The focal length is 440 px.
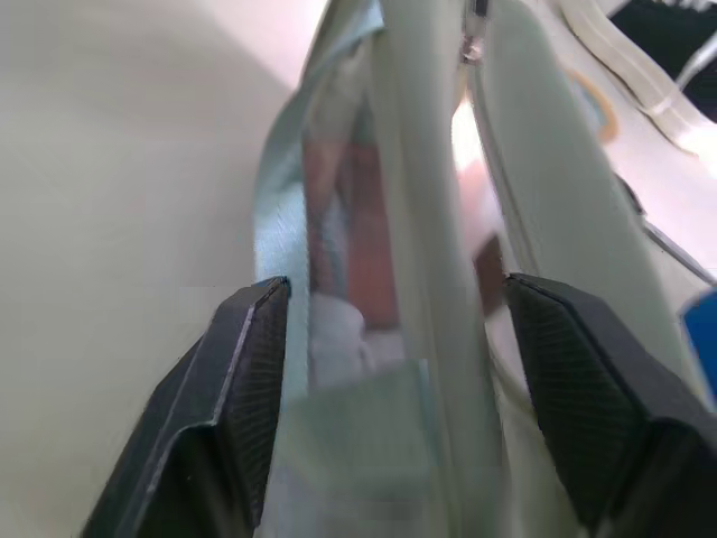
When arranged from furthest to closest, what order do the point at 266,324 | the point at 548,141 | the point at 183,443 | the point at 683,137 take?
the point at 683,137, the point at 548,141, the point at 266,324, the point at 183,443

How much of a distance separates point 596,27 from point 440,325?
1.985 feet

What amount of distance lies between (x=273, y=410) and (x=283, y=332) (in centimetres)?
2.0

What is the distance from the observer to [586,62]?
0.539 meters

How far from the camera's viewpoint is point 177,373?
66 mm

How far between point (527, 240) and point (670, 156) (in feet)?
1.730

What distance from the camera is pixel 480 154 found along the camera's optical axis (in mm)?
123

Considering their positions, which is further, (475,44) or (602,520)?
(475,44)

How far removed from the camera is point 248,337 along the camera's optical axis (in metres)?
0.071

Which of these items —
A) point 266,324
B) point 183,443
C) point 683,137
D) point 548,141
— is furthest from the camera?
point 683,137

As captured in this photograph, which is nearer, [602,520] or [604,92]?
[602,520]

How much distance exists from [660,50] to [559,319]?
58.9 centimetres

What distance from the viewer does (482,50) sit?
13.1 centimetres

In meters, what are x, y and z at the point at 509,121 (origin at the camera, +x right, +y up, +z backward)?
(0.044, 0.042, -0.125)

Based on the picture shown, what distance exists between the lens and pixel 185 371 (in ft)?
0.216

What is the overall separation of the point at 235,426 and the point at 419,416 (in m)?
0.044

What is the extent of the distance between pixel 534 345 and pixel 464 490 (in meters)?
0.031

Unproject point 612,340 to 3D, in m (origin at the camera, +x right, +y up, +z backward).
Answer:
(0.040, -0.011, -0.068)

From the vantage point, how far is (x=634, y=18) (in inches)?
20.15

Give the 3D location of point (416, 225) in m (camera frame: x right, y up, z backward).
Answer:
(0.014, 0.010, -0.099)

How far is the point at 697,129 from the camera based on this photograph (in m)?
0.506

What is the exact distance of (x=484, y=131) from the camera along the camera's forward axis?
0.124m
